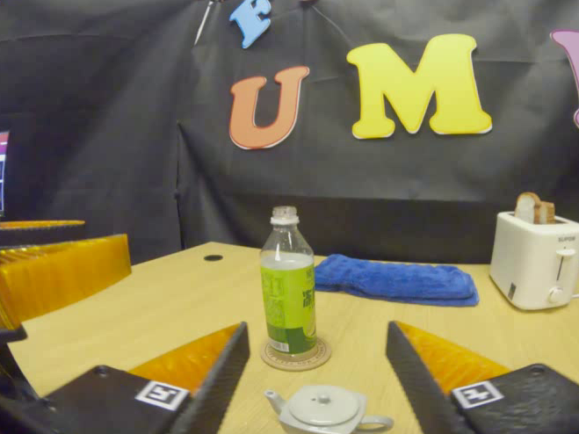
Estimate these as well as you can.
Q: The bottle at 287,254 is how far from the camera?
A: 276 mm
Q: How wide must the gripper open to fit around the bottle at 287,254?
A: 54 mm
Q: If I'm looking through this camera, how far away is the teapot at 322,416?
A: 131 mm
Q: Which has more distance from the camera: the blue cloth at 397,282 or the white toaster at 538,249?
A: the blue cloth
